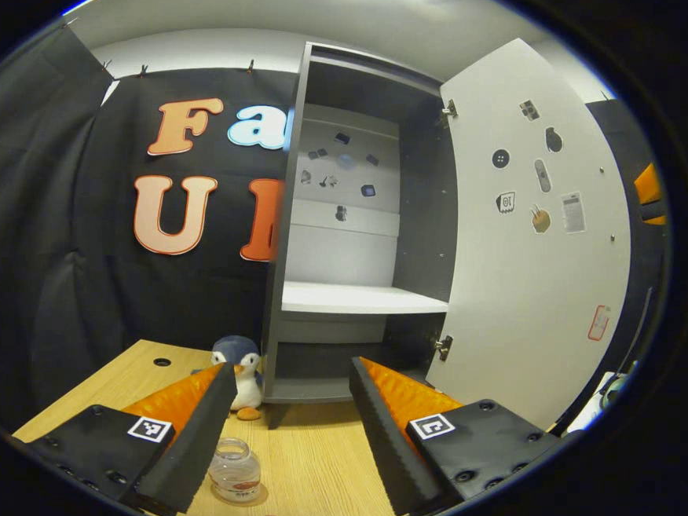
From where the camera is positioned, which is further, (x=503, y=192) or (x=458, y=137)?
(x=458, y=137)

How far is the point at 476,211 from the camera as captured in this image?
44.6cm

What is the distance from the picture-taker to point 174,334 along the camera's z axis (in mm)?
759

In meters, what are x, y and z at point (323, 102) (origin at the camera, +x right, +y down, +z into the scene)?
(-0.036, -0.551, 0.655)

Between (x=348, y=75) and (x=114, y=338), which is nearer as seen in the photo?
(x=348, y=75)

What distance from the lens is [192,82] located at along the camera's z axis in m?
0.708

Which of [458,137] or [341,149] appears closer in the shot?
[458,137]

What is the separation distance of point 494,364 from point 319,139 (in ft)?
2.545

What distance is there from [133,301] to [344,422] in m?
0.856

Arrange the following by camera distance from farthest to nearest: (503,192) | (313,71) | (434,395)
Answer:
(313,71) → (503,192) → (434,395)

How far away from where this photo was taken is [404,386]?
0.115 meters

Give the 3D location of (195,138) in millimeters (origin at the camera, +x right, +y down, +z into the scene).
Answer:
(-541, -525, 745)

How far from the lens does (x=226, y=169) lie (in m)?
0.785

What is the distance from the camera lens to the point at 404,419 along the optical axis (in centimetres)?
8.5

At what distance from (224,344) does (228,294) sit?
40.2 centimetres

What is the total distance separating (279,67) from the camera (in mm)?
867

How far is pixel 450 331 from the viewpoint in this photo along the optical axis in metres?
0.473

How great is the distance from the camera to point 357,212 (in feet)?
2.381

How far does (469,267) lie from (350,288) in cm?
30.1

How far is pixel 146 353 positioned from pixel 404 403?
89.9cm

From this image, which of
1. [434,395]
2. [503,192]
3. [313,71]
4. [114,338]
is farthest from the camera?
[114,338]

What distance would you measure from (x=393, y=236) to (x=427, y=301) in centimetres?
30.6

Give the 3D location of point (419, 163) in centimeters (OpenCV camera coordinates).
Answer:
(22.8, -29.9, 66.0)
